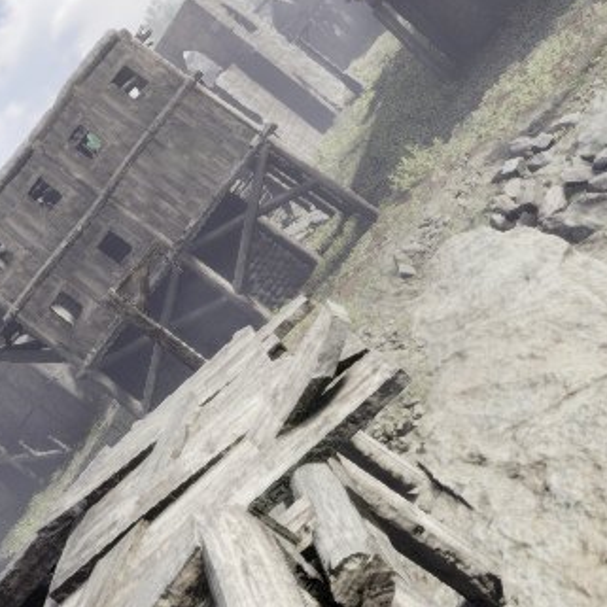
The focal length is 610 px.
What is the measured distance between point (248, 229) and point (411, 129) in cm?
759

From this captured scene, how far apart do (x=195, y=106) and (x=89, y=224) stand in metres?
4.99

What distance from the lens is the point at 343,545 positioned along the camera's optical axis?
3284 millimetres

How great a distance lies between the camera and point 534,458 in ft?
25.0

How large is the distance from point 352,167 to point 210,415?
71.2 feet

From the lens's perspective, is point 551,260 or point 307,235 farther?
point 307,235

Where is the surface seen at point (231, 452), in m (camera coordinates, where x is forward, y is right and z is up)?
(5.09, -0.62, -1.18)

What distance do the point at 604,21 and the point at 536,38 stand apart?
9.84ft

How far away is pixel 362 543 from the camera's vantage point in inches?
129

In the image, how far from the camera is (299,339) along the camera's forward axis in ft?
58.4

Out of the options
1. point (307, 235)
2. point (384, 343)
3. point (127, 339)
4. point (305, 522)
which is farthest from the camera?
point (307, 235)

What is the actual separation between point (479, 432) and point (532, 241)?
167 inches

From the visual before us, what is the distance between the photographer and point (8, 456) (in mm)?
36955

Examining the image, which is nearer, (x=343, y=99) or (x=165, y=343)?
(x=165, y=343)

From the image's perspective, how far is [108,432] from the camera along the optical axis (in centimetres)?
3168

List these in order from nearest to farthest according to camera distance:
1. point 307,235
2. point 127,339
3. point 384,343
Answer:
point 384,343
point 127,339
point 307,235

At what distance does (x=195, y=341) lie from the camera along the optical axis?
2121cm

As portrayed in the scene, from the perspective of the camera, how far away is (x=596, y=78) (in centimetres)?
1382

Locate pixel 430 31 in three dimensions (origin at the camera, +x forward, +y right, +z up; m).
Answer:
(22.49, 4.64, 10.23)

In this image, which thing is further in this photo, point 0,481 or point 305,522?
point 0,481

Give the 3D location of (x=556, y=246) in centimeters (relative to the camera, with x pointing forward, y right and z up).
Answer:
(1070, 402, 102)

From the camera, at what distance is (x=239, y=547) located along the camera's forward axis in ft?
10.6

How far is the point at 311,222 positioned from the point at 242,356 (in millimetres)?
17855
